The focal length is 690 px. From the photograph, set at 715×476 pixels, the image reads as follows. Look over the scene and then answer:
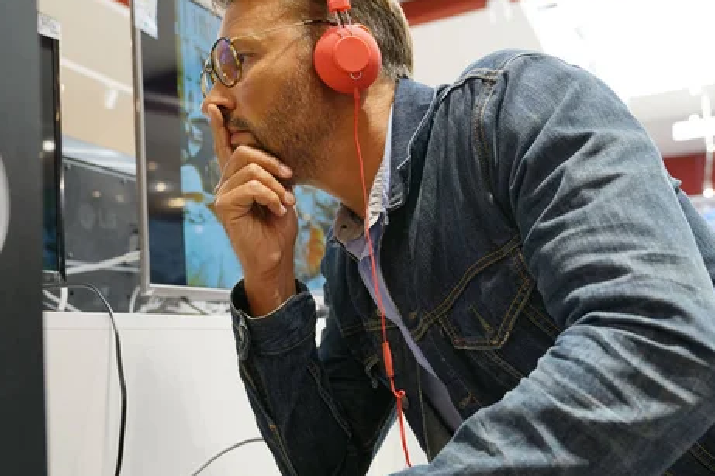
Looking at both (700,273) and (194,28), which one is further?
(194,28)

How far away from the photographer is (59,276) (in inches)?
39.0

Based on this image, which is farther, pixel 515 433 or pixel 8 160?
pixel 515 433

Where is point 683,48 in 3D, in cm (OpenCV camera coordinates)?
(171, -99, 372)

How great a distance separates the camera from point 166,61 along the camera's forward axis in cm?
124

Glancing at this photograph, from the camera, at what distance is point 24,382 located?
36 centimetres

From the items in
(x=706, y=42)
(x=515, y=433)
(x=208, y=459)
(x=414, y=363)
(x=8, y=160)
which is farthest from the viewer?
(x=706, y=42)

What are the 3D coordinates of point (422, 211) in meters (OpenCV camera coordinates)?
(0.08, -0.03, 0.83)

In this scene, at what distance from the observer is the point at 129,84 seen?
9.38 ft

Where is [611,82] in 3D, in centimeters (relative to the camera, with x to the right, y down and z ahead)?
(150, -91, 416)

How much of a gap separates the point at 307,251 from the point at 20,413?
128 centimetres

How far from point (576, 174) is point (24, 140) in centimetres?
44

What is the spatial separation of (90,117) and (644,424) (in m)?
2.59

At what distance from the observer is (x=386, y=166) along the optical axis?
2.84 feet

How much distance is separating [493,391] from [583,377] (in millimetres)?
333

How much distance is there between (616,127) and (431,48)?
3087 millimetres

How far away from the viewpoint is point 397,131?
881 mm

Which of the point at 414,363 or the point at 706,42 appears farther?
the point at 706,42

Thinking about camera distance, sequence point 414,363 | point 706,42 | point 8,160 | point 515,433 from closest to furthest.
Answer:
1. point 8,160
2. point 515,433
3. point 414,363
4. point 706,42

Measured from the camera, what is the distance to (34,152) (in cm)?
40

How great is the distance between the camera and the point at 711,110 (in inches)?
204

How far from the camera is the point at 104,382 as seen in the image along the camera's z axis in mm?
998

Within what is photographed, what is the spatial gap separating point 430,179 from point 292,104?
9.9 inches
